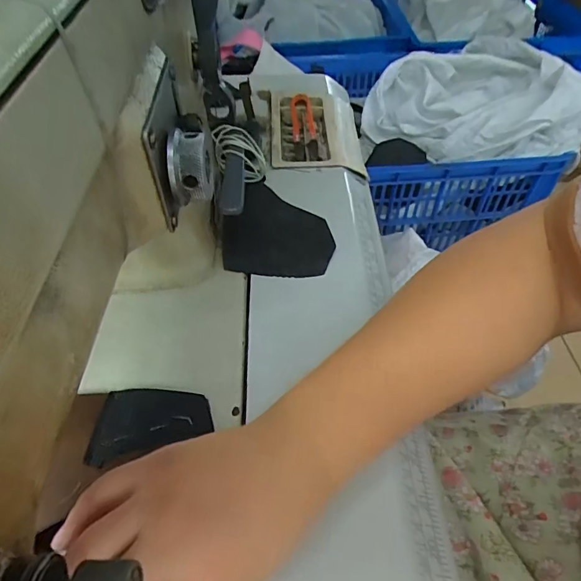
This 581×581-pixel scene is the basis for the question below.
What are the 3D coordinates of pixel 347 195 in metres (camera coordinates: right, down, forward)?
(0.055, -0.092, 0.437)

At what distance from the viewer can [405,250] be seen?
632 millimetres

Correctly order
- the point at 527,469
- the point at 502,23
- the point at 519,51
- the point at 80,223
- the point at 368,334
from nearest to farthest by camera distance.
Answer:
the point at 80,223 → the point at 368,334 → the point at 527,469 → the point at 519,51 → the point at 502,23

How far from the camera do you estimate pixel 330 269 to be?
0.377 m

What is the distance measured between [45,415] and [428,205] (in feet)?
2.363

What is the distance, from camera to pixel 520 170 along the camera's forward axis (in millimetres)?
704

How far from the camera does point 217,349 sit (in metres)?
0.333

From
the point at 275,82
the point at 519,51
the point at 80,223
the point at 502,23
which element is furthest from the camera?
the point at 502,23

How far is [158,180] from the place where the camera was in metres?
0.218

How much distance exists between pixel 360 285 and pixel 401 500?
16.6 centimetres

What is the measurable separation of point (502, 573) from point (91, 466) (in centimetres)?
30.4

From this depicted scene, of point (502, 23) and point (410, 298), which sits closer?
point (410, 298)

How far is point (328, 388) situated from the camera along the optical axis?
248 millimetres

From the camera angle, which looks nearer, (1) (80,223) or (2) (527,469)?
(1) (80,223)

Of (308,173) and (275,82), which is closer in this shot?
(308,173)

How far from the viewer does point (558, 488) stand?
1.278 feet

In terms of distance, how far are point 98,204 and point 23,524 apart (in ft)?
0.390

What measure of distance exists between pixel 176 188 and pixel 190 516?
0.153 metres

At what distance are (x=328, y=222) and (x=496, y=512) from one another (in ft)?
0.952

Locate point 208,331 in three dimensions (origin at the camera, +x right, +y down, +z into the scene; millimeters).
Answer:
(-62, 32, 345)

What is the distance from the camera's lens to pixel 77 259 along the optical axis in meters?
0.176

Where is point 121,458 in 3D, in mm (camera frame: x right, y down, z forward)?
(-96, 96, 258)

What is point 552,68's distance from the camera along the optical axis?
0.732 metres
